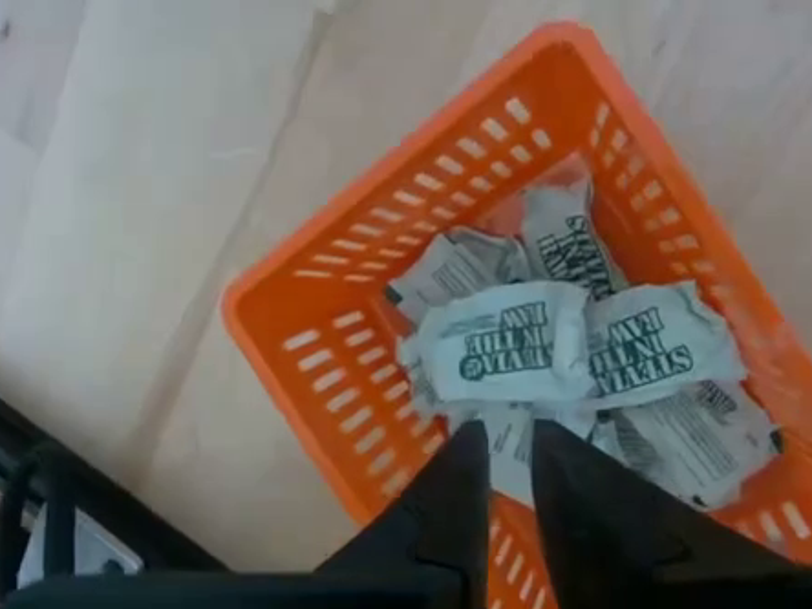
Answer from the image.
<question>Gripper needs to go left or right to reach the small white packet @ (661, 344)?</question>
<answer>right</answer>
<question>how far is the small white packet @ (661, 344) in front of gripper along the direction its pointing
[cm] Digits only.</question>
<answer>5.0</answer>
